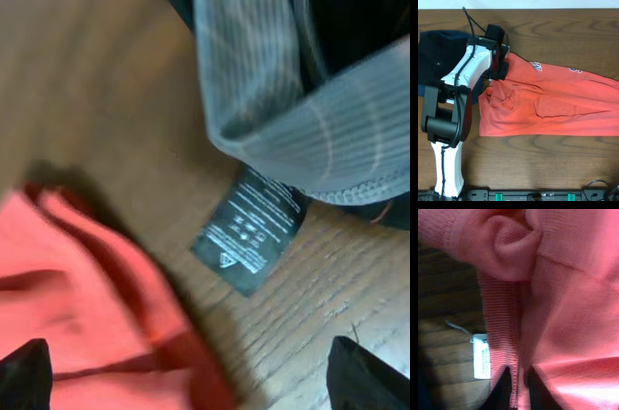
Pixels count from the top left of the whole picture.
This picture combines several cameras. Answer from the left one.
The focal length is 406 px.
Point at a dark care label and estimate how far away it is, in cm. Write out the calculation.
Pixel: (249, 229)
Edge pixels: (216, 208), (284, 251)
Apparent span = sqrt((284 - 216)^2 + (251 - 208)^2) = 80 px
True span ≈ 2.9 cm
Distance from the camera = focal length * true span / apparent span = 406 * 2.9 / 80 = 14.7 cm
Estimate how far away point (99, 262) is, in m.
0.168
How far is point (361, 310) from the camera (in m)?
0.137
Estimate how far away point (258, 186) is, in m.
0.144
